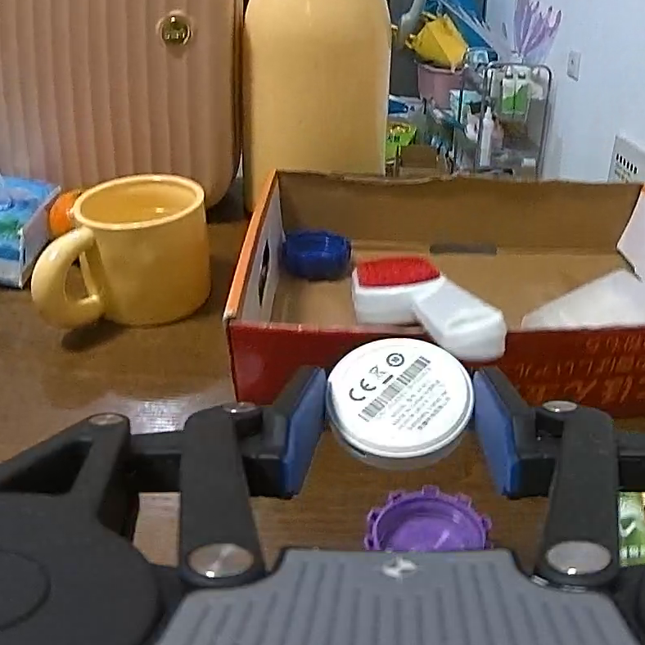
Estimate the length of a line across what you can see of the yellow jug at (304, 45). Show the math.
Actual span: about 13.3 cm
Endpoints: (244, 37), (389, 58)
Apparent span = sqrt((389 - 244)^2 + (58 - 37)^2) = 147 px
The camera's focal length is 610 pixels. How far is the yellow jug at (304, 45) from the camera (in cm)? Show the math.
Distance from the camera = focal length * actual span / apparent span = 610 * 13.3 / 147 = 55.2 cm
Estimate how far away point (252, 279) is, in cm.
34.4
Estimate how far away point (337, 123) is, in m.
0.535
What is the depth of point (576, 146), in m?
1.930
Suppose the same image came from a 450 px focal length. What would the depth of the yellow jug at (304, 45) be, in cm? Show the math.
Distance from the camera = focal length * actual span / apparent span = 450 * 13.3 / 147 = 40.7 cm
